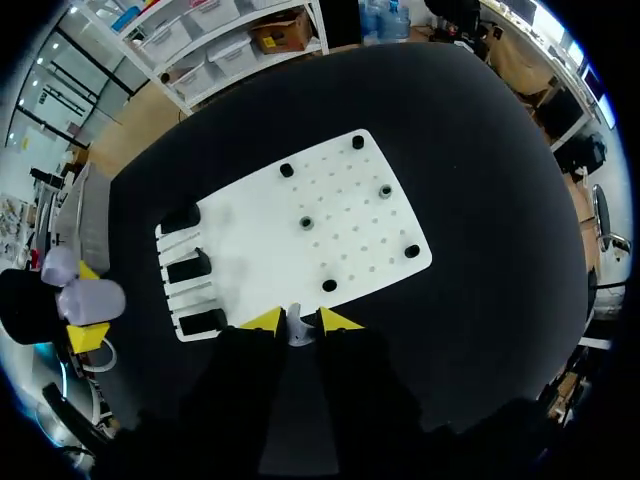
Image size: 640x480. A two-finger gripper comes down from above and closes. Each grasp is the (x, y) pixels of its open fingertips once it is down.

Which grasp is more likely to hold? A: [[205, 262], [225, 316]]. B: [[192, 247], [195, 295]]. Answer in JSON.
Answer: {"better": "B", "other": "finger_hits_object"}

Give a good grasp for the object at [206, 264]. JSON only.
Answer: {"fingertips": [[191, 251], [200, 288]]}

